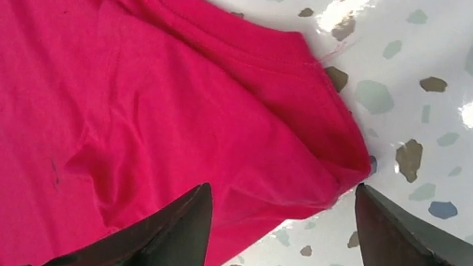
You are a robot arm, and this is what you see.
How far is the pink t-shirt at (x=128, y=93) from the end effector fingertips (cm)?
17.3 cm.
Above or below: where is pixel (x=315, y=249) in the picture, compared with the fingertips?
Below.
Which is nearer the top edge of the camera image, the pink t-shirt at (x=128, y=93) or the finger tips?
The pink t-shirt at (x=128, y=93).
